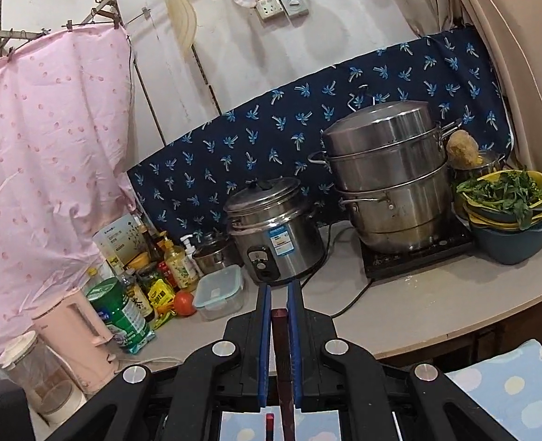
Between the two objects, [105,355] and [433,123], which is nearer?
[433,123]

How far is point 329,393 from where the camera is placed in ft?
0.207

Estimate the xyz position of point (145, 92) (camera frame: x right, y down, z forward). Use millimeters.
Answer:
(-547, -555, 1081)

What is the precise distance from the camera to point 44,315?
49.4 cm

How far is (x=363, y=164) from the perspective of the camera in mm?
567

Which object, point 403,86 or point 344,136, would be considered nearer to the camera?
point 344,136

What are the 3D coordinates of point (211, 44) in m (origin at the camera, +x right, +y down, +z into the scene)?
(-0.238, -0.689, 0.963)

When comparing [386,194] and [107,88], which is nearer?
[386,194]

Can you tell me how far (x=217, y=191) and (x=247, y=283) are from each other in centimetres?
37.6

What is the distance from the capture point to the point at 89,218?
92.3 cm

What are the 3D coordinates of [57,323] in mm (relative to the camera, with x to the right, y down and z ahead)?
(-507, 242, 513)

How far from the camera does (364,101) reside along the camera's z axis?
0.836 m

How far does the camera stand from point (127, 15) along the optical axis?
954 millimetres

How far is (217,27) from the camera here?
0.933 m

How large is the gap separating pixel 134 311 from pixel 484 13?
138.3 cm

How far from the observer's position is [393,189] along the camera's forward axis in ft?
1.784

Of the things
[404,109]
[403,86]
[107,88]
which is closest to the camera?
[404,109]

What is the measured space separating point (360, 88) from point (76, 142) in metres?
0.995

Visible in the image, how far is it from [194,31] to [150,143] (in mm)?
584

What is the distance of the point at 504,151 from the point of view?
0.658 metres

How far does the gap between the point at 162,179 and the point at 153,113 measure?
298mm

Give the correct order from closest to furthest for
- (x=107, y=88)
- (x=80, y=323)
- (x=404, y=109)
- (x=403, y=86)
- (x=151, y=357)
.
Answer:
(x=404, y=109) → (x=80, y=323) → (x=151, y=357) → (x=403, y=86) → (x=107, y=88)

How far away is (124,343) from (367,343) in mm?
661
